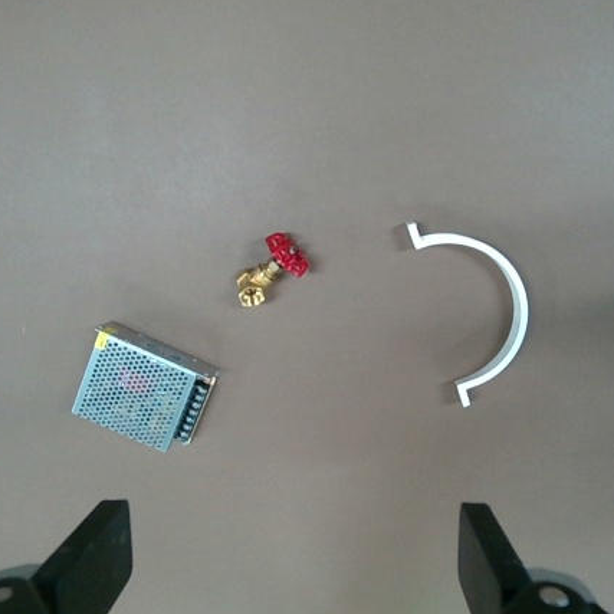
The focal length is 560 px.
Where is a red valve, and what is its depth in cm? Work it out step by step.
Location: (288, 255)
Edge pixels: (271, 235), (303, 274)
Span in the image = √((303 − 271)² + (274 − 235)²) = 50 px
Actual span ≈ 4.8 cm
Distance from the camera = focal length × actual span / span in the image = 560 × 4.8 / 50 = 53.8 cm
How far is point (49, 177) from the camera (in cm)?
57.1
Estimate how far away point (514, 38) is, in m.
0.523
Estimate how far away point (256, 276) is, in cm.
55.2
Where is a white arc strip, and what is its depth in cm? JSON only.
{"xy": [499, 363], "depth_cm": 56.8}
